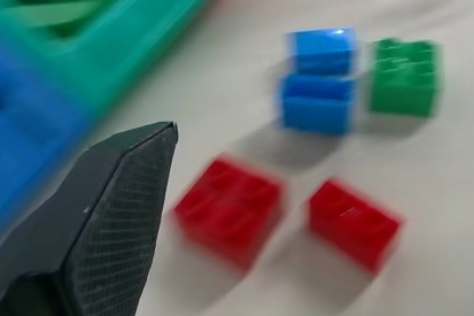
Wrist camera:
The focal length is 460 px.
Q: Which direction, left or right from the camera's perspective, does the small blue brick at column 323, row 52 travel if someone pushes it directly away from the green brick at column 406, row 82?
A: left
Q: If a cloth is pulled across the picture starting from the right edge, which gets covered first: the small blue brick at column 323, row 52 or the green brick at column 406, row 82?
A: the green brick
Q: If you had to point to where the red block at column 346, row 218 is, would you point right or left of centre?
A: right
